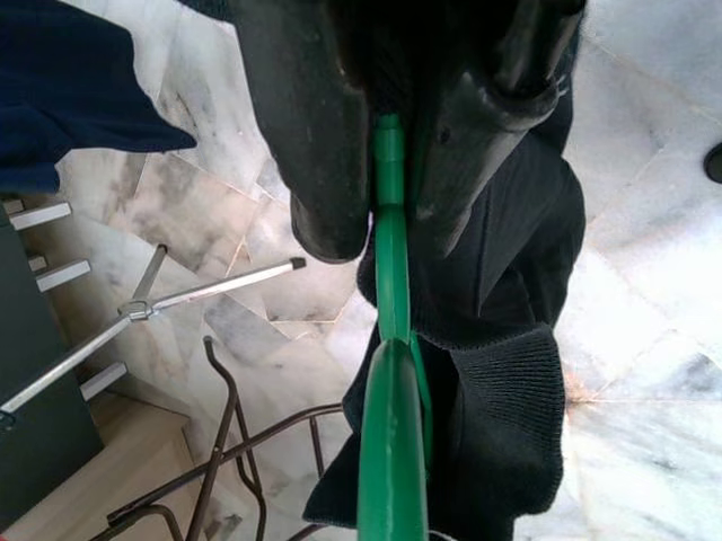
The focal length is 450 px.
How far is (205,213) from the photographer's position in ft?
3.566

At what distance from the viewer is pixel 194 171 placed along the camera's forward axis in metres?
1.046

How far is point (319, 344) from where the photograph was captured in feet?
3.628

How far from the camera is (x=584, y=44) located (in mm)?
649

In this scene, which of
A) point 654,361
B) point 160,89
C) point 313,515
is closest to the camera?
point 313,515

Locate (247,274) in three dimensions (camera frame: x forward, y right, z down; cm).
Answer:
(97.4, -24.7, -1.0)

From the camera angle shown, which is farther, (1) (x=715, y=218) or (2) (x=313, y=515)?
(1) (x=715, y=218)

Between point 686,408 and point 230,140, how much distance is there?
1047mm

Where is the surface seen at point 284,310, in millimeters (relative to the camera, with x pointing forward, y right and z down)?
(1109, -188, 79)

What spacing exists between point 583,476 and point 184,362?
3.670ft

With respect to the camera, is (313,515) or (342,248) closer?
(342,248)

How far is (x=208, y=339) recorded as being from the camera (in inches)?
49.23

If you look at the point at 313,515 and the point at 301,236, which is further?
the point at 313,515

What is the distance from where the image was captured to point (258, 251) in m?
1.067

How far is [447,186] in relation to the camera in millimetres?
68

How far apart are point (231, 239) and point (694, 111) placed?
92.7 cm

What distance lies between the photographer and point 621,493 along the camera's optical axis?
36.94 inches

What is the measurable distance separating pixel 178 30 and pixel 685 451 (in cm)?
130.9

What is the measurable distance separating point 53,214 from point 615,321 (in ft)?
4.727

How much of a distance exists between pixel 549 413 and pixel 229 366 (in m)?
1.260

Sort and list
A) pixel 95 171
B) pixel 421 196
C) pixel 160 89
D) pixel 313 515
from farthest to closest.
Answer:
pixel 95 171 → pixel 160 89 → pixel 313 515 → pixel 421 196

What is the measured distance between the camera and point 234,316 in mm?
1192

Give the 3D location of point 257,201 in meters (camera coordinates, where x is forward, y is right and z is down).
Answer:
(1.006, -0.232, -0.176)
